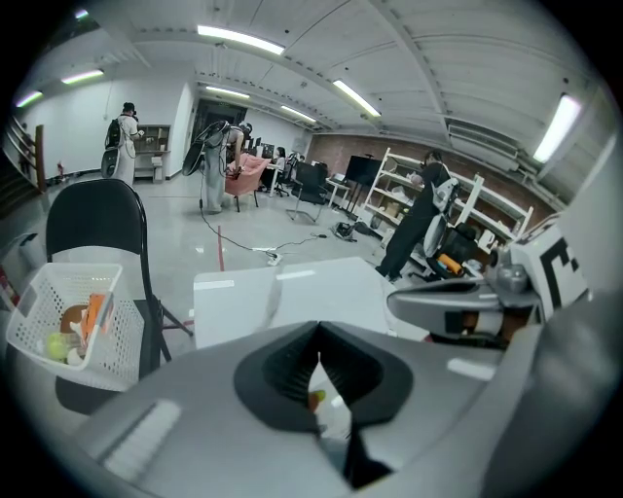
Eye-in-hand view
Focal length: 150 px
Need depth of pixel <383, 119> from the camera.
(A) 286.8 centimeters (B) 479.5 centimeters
(A)
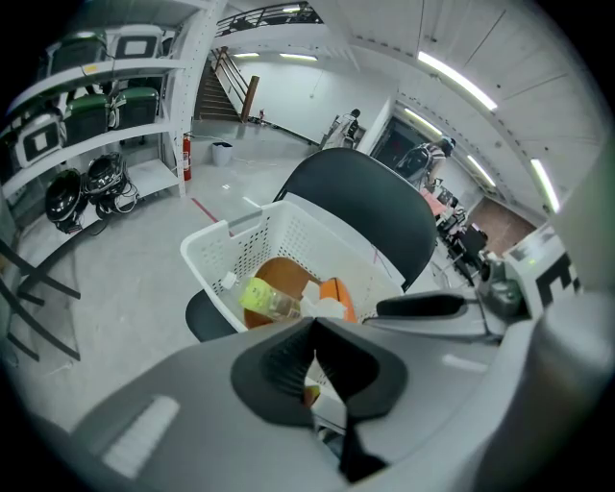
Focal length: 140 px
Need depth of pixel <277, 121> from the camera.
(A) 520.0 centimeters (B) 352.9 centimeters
(B)
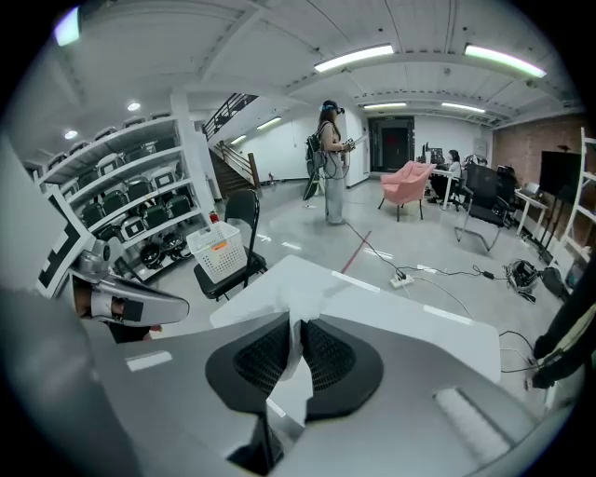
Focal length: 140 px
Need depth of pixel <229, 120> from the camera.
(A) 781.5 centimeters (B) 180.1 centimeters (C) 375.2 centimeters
(C)
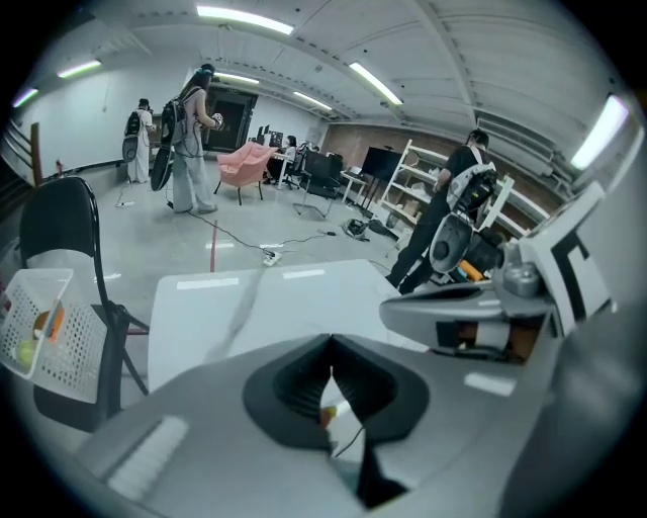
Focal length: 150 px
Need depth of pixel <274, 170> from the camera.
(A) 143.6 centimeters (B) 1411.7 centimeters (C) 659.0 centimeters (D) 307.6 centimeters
(D)
